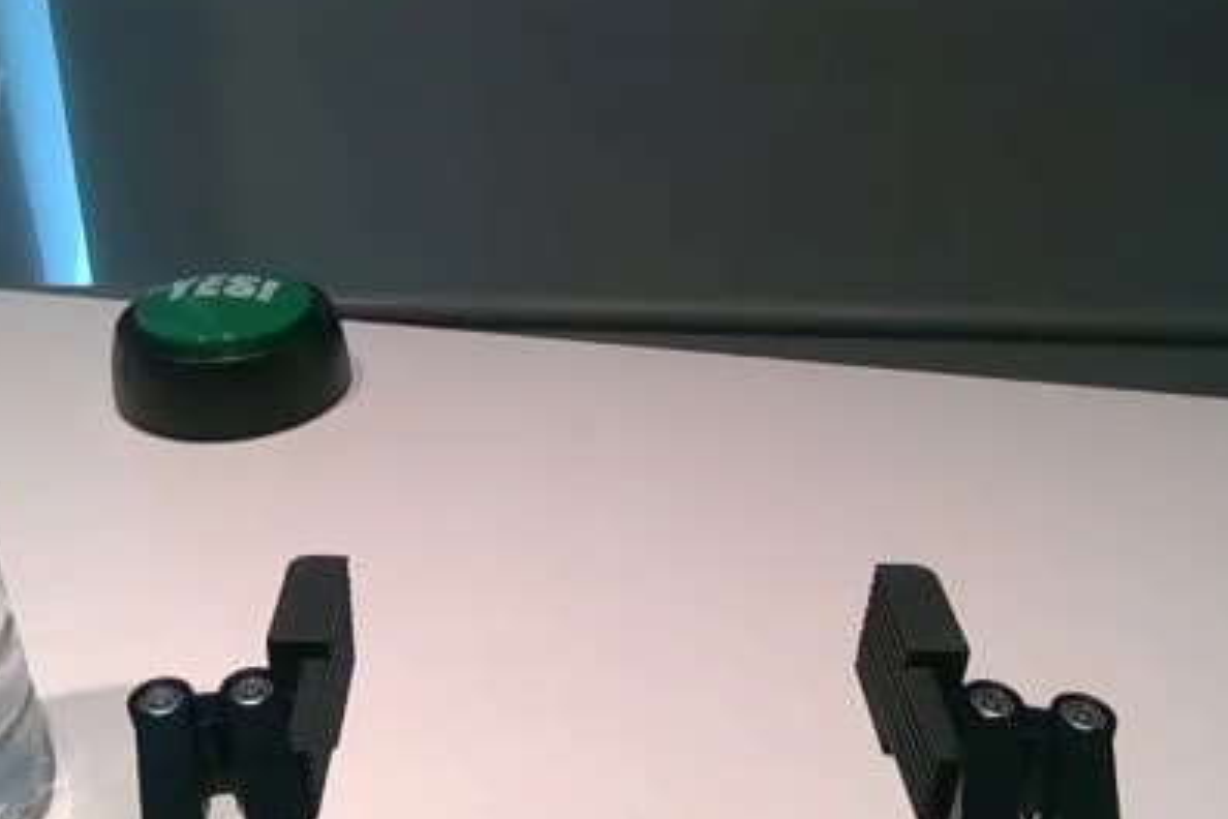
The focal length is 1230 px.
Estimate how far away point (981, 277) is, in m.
1.021
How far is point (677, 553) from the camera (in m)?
0.368
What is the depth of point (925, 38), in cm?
93.0
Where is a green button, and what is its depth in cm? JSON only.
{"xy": [215, 314], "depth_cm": 43.2}
